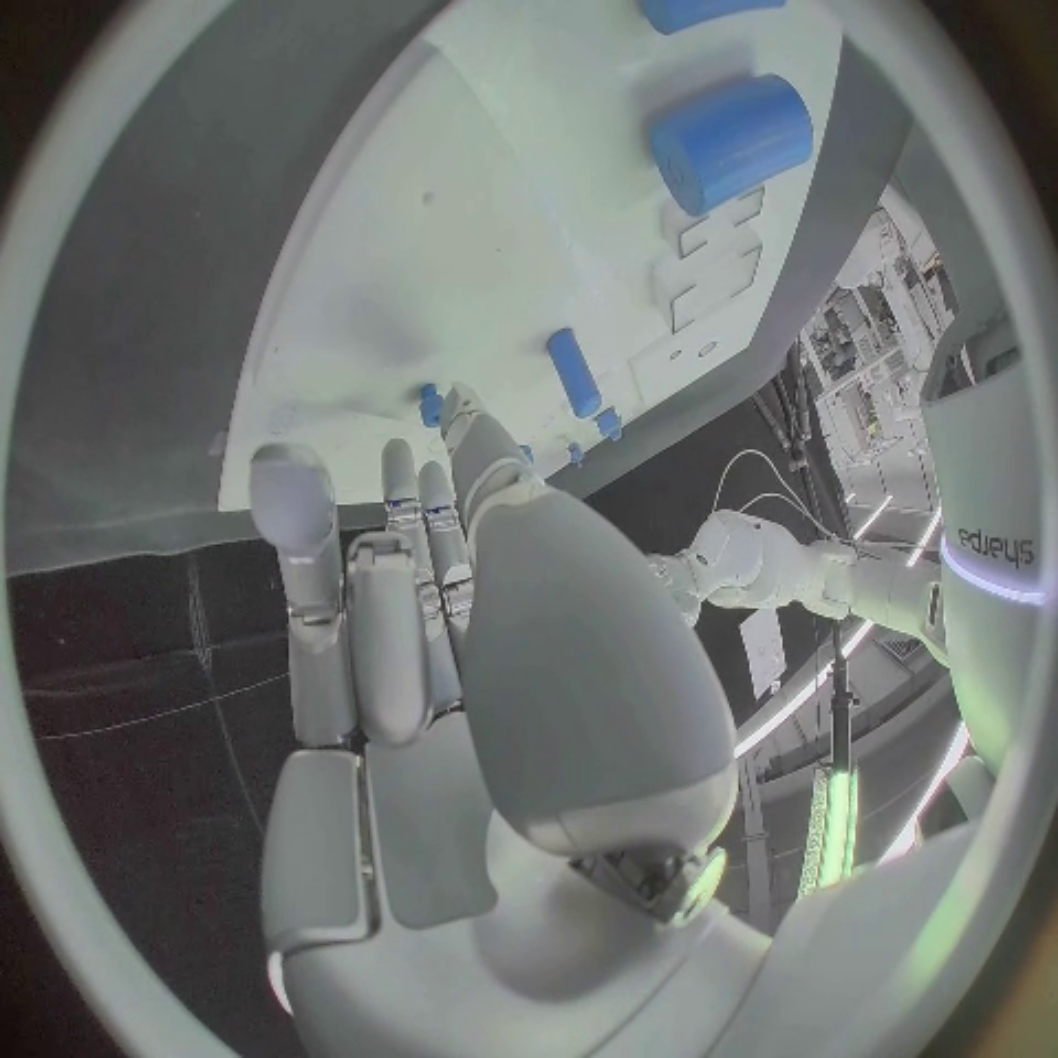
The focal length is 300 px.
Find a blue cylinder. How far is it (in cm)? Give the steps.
Location: (567, 358)
Edges: (558, 334), (592, 415)
Apparent size = sqrt((592 - 558)^2 + (415 - 334)^2) = 88 px
Real size: about 4.1 cm
Depth = focal length * real size / apparent size = 300 * 4.1 / 88 = 14.0 cm
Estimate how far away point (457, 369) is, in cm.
14.8
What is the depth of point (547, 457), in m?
0.357
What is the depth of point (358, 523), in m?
0.278
